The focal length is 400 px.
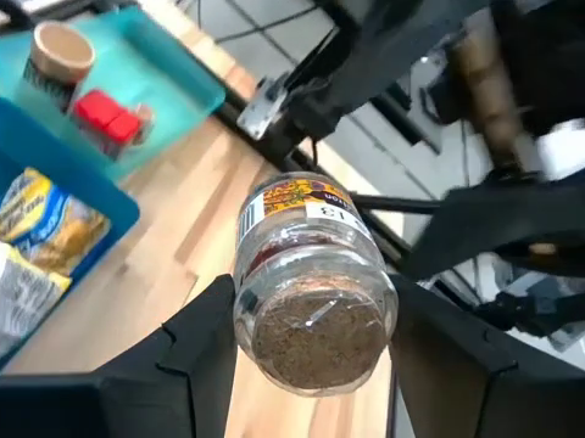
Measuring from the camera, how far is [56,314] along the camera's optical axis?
0.378 m

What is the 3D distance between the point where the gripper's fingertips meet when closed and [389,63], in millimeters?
78

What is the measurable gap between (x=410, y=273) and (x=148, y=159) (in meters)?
0.460

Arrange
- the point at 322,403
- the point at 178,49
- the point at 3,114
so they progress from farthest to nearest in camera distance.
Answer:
the point at 178,49 > the point at 322,403 > the point at 3,114

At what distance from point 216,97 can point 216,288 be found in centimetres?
57.2

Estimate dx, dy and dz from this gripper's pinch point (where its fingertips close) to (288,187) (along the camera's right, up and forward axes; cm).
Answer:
(-0.7, 2.9, 0.6)

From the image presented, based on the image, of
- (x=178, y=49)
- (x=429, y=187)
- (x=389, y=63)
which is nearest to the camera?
(x=389, y=63)

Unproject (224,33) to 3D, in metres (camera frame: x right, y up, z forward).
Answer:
(-0.397, 1.082, 2.287)

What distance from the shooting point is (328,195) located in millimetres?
113

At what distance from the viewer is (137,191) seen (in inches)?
19.86

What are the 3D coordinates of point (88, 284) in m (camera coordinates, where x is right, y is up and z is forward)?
(-0.218, -0.070, 0.411)

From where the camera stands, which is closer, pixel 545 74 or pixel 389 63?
pixel 389 63

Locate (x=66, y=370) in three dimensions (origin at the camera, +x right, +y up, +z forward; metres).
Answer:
(-0.214, -0.144, 0.362)

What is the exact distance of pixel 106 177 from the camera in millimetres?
434

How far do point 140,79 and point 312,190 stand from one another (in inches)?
22.85

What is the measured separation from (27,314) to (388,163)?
2.815 m

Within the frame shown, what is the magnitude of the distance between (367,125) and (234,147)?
2489mm

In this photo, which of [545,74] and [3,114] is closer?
[545,74]

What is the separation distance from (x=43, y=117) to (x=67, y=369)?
0.262 metres

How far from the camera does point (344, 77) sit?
0.416 feet

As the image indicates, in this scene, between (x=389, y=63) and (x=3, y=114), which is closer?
(x=389, y=63)

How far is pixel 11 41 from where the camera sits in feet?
1.342

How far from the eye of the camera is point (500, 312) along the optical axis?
83.3 cm

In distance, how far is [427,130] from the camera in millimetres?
1128

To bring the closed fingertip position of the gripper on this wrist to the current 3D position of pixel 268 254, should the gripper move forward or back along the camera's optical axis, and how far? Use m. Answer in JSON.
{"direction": "back", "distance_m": 0.019}

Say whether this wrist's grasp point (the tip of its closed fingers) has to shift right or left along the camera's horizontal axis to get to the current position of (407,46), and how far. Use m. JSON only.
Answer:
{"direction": "right", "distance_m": 0.032}

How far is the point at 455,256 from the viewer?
0.149 m
